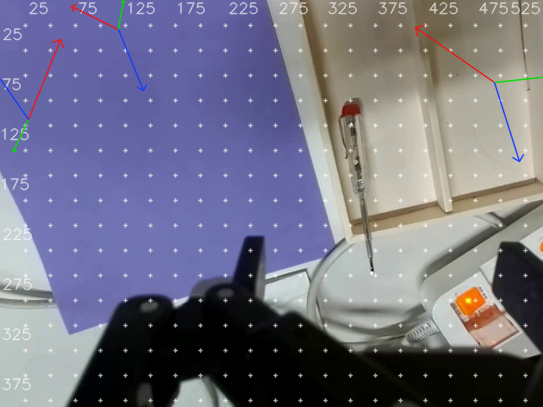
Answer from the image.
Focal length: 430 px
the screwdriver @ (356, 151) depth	352 millimetres.
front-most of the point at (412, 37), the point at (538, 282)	The point at (538, 282).
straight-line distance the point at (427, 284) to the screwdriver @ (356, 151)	138 millimetres.
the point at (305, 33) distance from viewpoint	333 millimetres.
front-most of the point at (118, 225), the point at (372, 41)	The point at (372, 41).
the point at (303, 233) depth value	389 millimetres.
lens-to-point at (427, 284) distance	377 millimetres.
